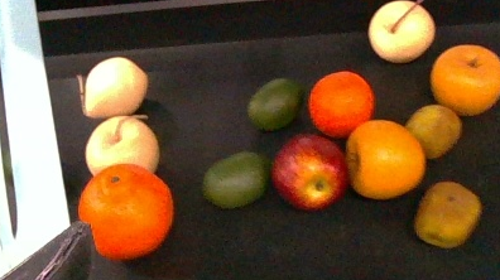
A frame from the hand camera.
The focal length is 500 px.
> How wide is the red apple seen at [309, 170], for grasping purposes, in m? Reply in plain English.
A gripper closing on the red apple seen at [309, 170] needs an opening of about 0.081 meters.
